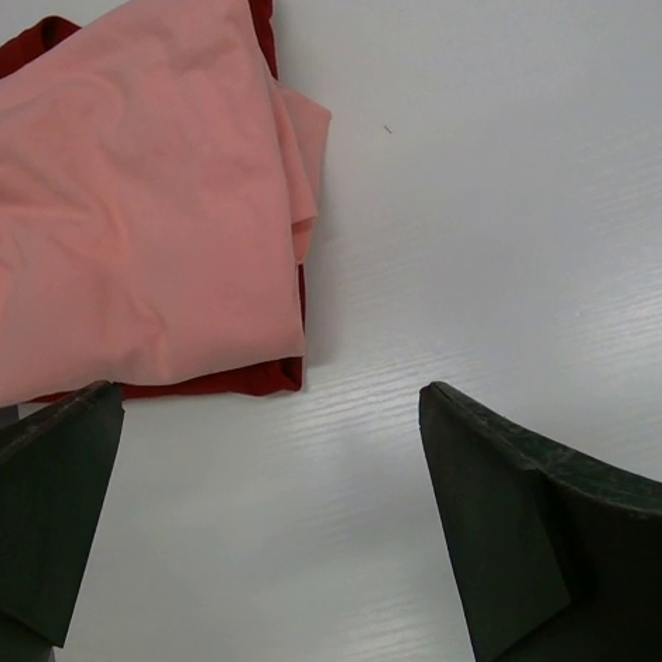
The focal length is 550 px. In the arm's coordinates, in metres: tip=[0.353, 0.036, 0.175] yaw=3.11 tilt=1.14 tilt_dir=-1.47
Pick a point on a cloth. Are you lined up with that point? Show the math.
Cloth: at (147, 146)
Where the gripper would land if lowered vertically: (363, 426)
Gap right in the picture ≈ -0.099 m
Gap up in the picture ≈ 0.148 m
Picture right, in the arm's axes = (cos(yaw), sin(yaw)) = (cos(3.11), sin(3.11)) = (-1.000, 0.032)
Picture up, in the arm's axes = (-sin(yaw), cos(yaw)) = (-0.032, -1.000)
Move = gap right × picture right + gap up × picture up = -0.099 × (-1.000, 0.032) + 0.148 × (-0.032, -1.000) = (0.094, -0.151) m
New position = tip + move = (0.353, 0.036) + (0.094, -0.151) = (0.447, -0.115) m
Distance to move = √(0.094² + (-0.151)²) = 0.178 m
Lined up (within 0.02 m)? 0.178 ≥ 0.02, so no
